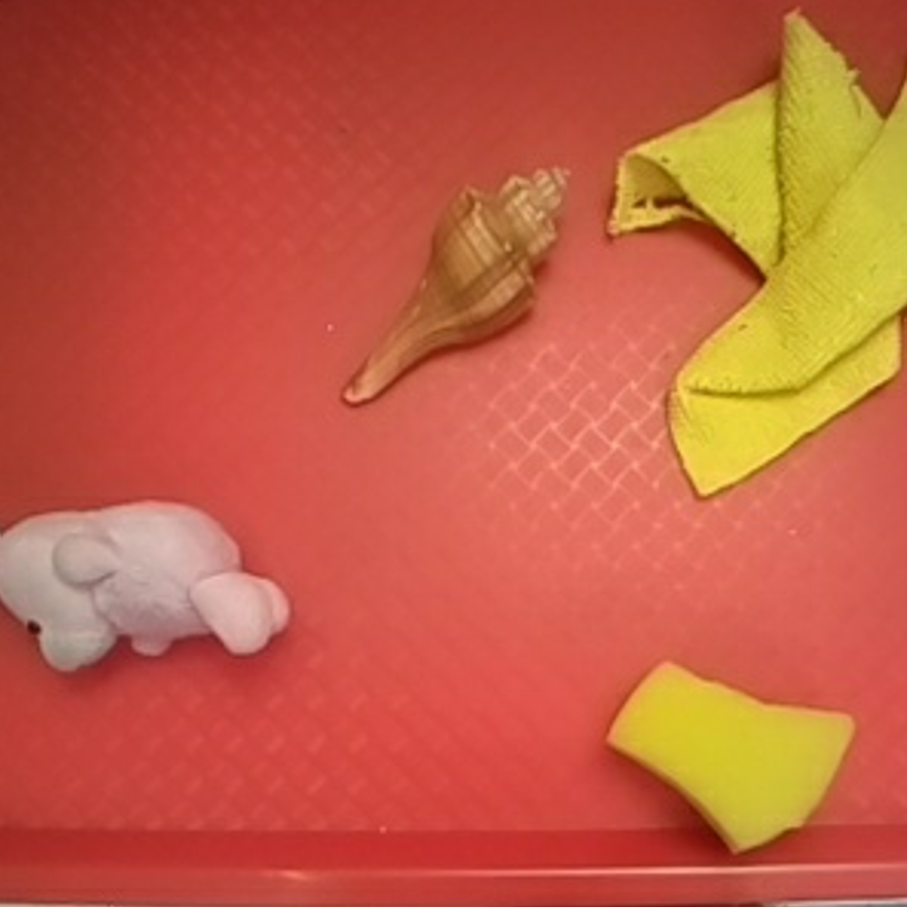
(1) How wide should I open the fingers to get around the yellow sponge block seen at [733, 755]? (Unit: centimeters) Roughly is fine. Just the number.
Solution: 3
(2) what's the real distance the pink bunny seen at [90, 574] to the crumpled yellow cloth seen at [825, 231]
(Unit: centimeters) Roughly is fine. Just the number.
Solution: 21
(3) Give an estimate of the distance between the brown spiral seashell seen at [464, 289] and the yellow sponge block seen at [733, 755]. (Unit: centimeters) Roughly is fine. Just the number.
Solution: 14
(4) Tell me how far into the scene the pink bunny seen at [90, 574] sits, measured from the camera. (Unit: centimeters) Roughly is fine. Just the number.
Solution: 25
